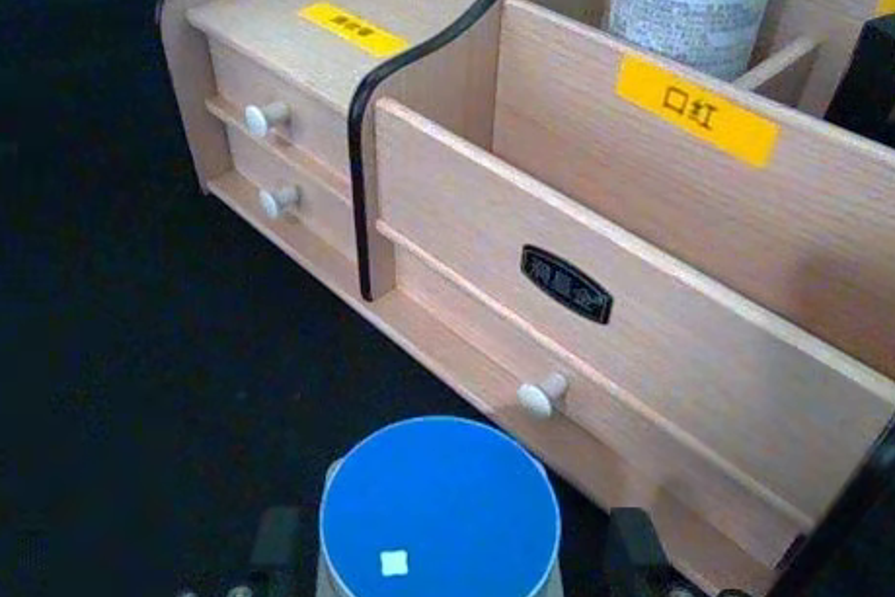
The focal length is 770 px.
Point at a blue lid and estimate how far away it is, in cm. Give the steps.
Pixel: (437, 514)
Endpoints: (320, 524), (558, 524)
Span in pixels = 558 - 320 = 238 px
True span ≈ 5.3 cm
Distance = focal length * true span / span in pixels = 770 * 5.3 / 238 = 17.1 cm
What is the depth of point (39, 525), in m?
0.232
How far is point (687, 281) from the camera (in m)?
0.175
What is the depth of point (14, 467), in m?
0.246
